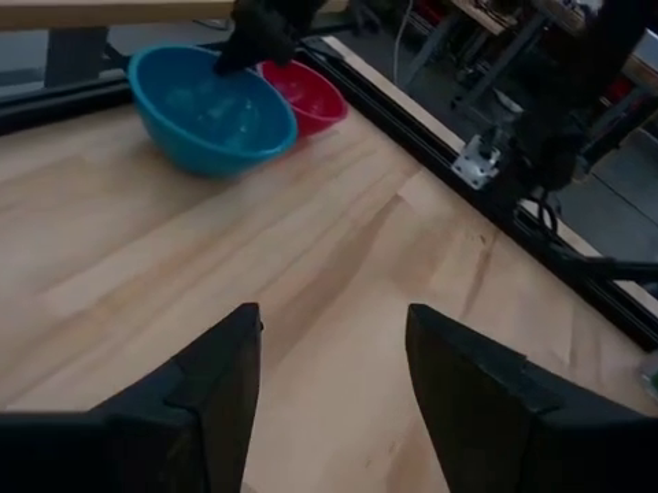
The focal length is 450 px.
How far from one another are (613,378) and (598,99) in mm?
333

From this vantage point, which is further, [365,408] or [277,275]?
[277,275]

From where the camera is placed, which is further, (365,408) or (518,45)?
(518,45)

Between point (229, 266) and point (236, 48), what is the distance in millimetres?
203

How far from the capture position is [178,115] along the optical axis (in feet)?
1.388

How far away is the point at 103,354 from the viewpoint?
266 millimetres

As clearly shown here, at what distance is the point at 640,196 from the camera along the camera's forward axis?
13.263 ft

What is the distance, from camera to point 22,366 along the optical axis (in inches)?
9.41

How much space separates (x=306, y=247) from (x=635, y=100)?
254.8 cm

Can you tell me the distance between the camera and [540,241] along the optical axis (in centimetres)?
64.3

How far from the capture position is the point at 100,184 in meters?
0.346

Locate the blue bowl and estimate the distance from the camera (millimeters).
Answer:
(210, 110), 442 millimeters

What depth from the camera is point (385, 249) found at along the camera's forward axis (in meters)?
0.483

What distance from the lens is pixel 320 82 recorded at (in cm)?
55.4

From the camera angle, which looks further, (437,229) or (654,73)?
(654,73)

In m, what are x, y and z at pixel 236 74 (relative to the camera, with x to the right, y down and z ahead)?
(-0.092, -0.170, 0.433)

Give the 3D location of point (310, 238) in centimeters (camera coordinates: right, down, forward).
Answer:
(-1.9, -0.7, 43.3)

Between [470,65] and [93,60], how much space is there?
3.716 meters
